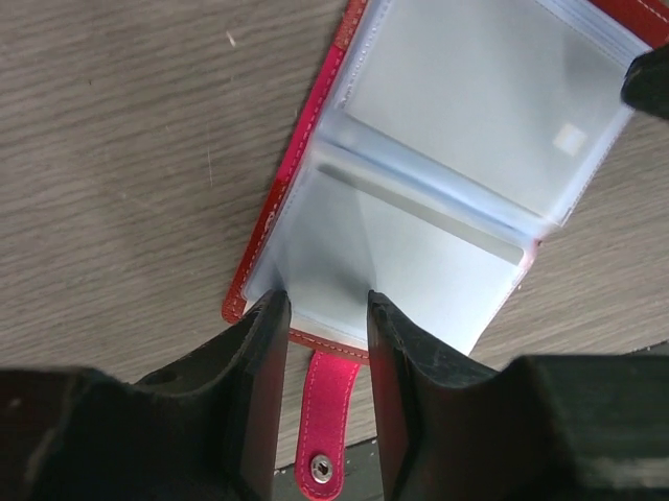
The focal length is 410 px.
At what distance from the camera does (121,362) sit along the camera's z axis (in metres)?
0.155

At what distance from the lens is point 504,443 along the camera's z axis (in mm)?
39

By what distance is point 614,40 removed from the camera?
0.135 meters

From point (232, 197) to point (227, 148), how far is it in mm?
16

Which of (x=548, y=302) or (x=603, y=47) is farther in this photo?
(x=548, y=302)

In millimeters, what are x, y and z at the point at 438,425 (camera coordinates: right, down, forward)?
(13, 23, 53)

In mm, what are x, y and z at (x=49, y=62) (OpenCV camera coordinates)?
(-81, -54, 114)

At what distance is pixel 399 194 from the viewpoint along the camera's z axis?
0.142m

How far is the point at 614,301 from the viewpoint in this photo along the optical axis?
18.5 cm

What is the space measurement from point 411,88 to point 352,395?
126mm

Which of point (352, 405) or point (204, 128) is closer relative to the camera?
point (204, 128)

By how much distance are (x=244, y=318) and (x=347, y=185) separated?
0.185 feet

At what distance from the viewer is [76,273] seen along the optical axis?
13.9 centimetres

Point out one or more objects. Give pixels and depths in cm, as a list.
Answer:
- greyish credit card (491, 93): 13.5 cm

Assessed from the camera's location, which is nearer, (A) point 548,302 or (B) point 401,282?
(B) point 401,282

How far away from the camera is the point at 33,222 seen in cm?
13.0

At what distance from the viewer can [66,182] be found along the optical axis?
0.417ft

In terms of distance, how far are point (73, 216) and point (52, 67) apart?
0.145ft
